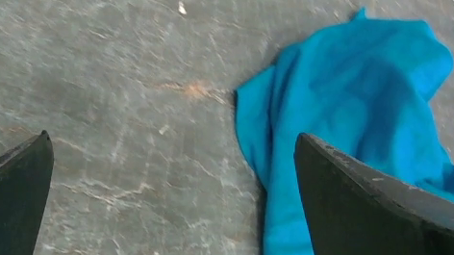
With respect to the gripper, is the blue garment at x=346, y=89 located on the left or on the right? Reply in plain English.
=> I'd say right.
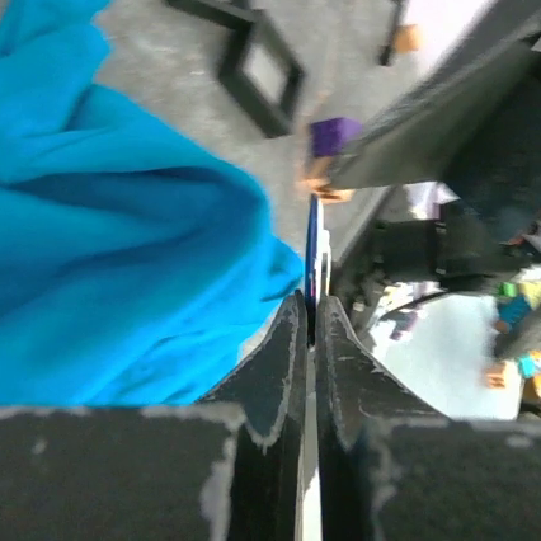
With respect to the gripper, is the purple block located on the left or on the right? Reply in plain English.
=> I'd say right.
